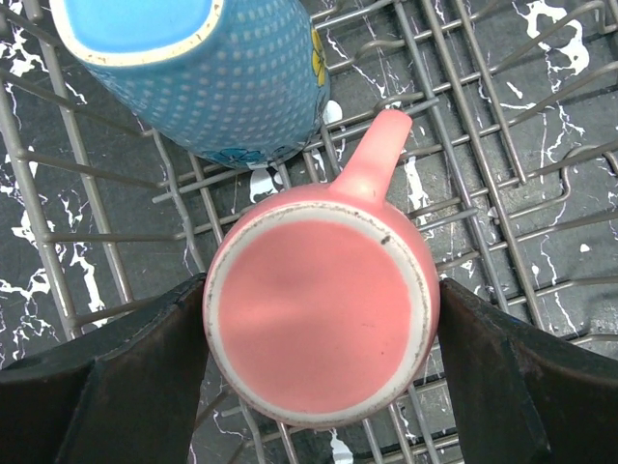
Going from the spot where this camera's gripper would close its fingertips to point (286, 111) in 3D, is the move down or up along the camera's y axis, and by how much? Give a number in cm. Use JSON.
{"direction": "up", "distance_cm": 6.6}

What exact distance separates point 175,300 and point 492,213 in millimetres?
164

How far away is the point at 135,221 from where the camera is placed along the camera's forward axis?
0.238 meters

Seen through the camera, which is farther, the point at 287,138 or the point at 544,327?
the point at 544,327

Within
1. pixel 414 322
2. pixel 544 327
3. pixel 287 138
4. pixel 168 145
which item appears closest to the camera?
pixel 414 322

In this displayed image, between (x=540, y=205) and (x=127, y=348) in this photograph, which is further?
(x=540, y=205)

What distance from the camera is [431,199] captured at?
0.215m

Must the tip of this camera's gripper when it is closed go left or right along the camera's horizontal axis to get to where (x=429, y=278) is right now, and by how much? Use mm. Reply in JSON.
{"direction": "right", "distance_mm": 26}

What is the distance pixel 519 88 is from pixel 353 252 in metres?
0.163

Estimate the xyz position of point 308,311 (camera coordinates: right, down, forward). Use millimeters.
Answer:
(0, 21, 109)

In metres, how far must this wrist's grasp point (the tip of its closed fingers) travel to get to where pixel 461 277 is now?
0.096

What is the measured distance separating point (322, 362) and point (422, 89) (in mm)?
163

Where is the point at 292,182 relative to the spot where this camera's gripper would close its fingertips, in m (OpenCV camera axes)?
(-0.015, -0.046, 0.077)

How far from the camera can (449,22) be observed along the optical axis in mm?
214

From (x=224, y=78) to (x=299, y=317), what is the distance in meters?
0.075

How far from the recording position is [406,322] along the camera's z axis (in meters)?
0.106

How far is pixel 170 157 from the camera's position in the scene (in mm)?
233

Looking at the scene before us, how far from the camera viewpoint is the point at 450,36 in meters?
0.216

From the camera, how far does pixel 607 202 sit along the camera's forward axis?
20.2cm

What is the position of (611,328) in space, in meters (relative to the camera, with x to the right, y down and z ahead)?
(0.154, 0.049, 0.200)

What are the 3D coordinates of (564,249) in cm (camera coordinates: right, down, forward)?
(13.1, 0.9, 20.4)

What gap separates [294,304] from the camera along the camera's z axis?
0.109m

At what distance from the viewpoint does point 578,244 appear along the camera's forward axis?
0.204 meters

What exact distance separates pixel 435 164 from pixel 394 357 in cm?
13.5

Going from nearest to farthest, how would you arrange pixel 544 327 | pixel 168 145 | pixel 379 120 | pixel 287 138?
pixel 379 120 → pixel 287 138 → pixel 544 327 → pixel 168 145

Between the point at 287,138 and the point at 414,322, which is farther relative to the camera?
the point at 287,138
